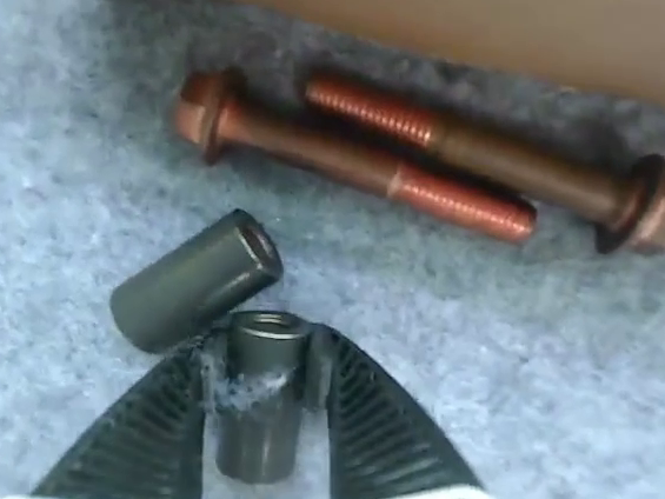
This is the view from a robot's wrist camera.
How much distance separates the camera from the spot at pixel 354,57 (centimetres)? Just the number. 10.7
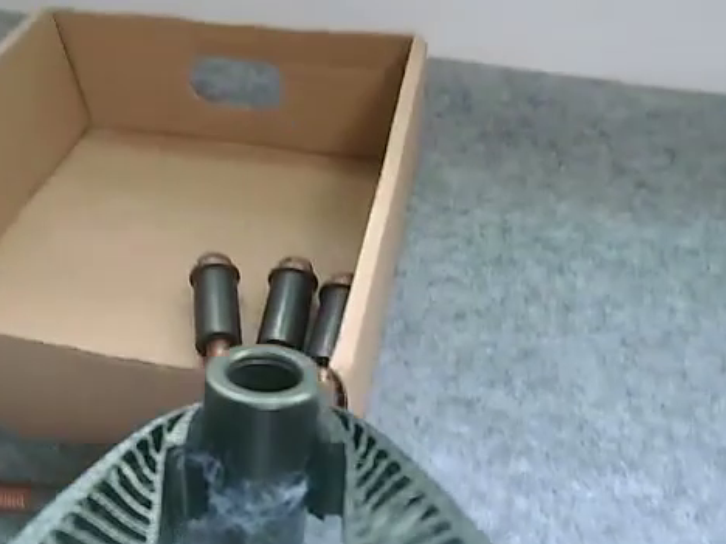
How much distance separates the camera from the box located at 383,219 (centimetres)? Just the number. 23.2
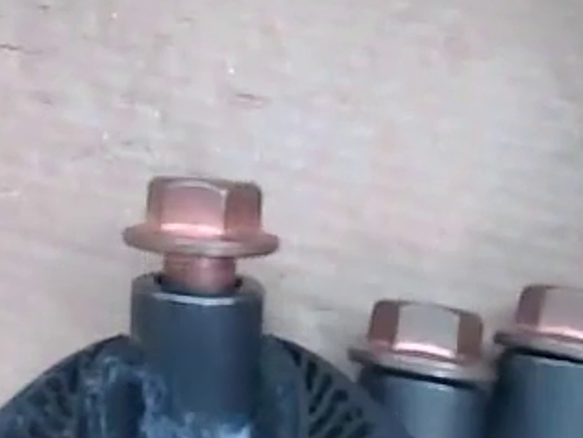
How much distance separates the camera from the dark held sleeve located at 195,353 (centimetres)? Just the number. 11.0
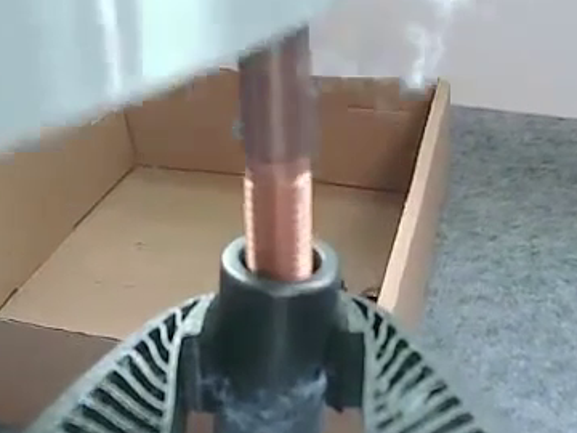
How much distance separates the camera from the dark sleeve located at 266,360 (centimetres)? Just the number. 11.0
